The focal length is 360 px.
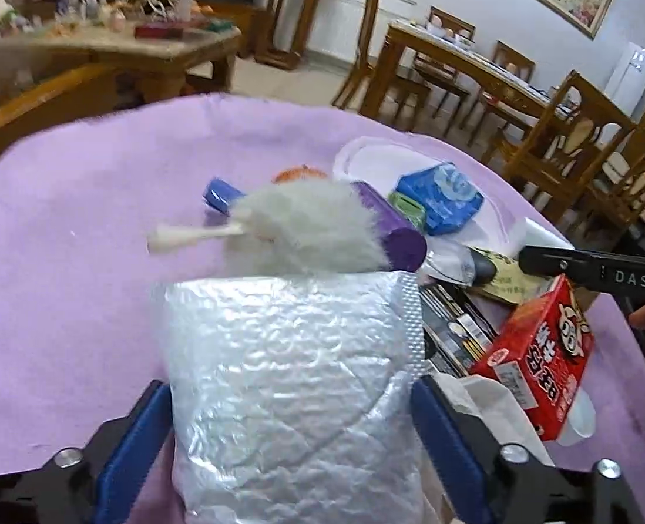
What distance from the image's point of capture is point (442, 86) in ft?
8.137

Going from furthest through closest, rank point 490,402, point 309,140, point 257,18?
point 257,18, point 309,140, point 490,402

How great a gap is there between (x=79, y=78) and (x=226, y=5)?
8.277ft

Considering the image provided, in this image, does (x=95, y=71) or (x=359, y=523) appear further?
(x=95, y=71)

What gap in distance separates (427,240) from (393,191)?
43 mm

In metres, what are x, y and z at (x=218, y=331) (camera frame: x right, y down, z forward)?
(-0.031, 0.020, 0.103)

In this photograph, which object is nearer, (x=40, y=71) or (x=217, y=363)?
(x=217, y=363)

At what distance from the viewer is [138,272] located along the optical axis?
161 millimetres

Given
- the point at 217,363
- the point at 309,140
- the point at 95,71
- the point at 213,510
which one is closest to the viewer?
the point at 213,510

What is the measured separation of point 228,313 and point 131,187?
0.145m

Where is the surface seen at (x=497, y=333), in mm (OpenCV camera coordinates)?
(108, 42, 201)

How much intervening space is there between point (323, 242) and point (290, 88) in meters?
2.615

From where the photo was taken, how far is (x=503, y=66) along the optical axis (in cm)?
267.1

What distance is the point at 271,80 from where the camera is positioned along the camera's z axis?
8.060 feet

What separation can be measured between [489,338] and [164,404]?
177mm

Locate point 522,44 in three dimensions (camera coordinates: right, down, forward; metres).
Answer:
(1.851, -2.000, 2.508)

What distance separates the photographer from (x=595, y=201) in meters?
2.076

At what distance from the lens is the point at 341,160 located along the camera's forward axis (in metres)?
0.286

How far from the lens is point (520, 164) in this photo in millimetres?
1557

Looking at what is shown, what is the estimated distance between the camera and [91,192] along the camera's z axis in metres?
0.187

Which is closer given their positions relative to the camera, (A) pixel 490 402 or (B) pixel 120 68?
(A) pixel 490 402

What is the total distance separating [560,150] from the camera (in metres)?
1.445

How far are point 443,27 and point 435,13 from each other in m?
0.145
